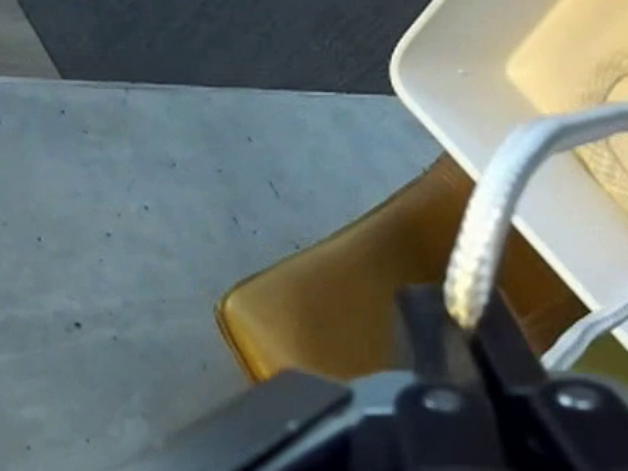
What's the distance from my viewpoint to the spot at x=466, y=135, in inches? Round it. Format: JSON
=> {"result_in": 26}
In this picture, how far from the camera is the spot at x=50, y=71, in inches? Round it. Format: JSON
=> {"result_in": 80}
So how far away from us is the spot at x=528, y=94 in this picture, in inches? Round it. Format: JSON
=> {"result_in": 30}
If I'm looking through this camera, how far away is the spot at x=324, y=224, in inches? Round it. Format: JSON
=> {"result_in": 43}
